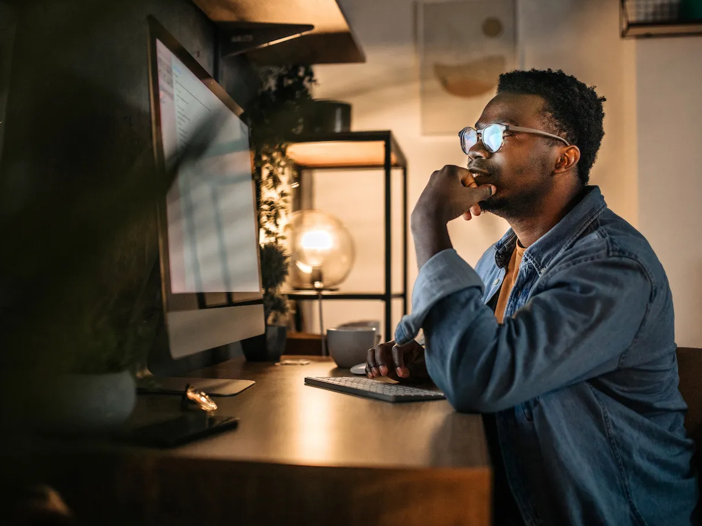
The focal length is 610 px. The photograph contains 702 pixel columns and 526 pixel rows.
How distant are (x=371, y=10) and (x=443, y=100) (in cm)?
54

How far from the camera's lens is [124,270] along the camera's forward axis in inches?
21.4

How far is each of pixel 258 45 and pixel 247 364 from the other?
87 centimetres

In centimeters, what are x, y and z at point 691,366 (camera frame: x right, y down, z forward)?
(60, 18, 110)

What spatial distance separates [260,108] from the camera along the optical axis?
1.88 metres

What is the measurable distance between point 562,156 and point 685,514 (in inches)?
26.0

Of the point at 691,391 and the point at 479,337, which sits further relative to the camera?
the point at 691,391

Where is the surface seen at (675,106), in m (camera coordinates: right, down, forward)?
(1.21, -0.58, 2.31)

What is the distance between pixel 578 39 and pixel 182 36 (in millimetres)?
1794

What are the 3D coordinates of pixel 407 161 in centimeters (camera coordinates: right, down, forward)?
(25, -44, 269)

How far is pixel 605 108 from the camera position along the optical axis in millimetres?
2501

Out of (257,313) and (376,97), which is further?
(376,97)

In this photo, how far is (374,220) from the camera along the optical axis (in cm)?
270

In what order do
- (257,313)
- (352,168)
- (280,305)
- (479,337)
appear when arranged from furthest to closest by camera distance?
(352,168) > (280,305) > (257,313) > (479,337)

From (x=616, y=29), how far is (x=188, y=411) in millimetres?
2451

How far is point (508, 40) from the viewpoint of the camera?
2590 millimetres

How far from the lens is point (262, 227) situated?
5.66 ft

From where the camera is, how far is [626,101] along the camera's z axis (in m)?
2.44

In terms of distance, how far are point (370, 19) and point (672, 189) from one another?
144 centimetres

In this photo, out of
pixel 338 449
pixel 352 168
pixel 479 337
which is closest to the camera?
pixel 338 449

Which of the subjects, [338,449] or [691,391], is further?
[691,391]

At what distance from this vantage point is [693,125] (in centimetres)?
230

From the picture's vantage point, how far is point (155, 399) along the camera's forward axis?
0.92m
